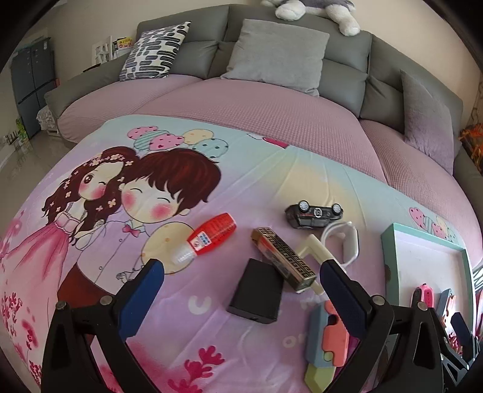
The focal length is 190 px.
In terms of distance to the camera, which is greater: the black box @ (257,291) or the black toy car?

black toy car

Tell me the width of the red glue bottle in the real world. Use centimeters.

2.6

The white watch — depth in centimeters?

19.2

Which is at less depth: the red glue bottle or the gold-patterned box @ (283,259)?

gold-patterned box

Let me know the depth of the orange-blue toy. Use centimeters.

12.6

